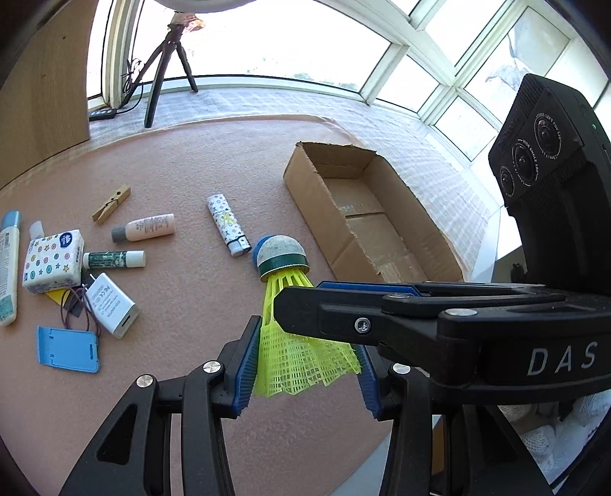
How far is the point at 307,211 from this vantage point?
0.935 ft

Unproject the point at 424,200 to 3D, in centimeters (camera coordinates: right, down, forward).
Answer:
(27.9, -14.1, 49.6)

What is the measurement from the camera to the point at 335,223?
0.24 m

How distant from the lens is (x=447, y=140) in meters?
1.20

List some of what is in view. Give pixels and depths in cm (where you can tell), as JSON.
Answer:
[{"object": "dark tripod", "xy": [168, 65]}, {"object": "pale sill", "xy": [267, 103], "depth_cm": 46.5}, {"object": "small black controller", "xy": [102, 114]}]

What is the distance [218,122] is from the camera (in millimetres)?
347

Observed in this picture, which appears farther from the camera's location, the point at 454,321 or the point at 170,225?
the point at 170,225

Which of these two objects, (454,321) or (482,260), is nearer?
(454,321)

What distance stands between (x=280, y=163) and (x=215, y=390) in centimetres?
33.8

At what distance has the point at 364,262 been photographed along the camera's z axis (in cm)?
21.9

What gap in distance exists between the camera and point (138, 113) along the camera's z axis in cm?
29.4

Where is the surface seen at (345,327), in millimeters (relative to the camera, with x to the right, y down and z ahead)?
(12, 20, 69)

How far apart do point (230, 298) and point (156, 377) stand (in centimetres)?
10.3

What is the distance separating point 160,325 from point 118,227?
12.2 centimetres

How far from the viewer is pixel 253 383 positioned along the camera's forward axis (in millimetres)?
83

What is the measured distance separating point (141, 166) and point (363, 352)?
1.093 feet

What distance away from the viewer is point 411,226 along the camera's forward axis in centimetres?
34.3

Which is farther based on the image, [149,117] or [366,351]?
[149,117]
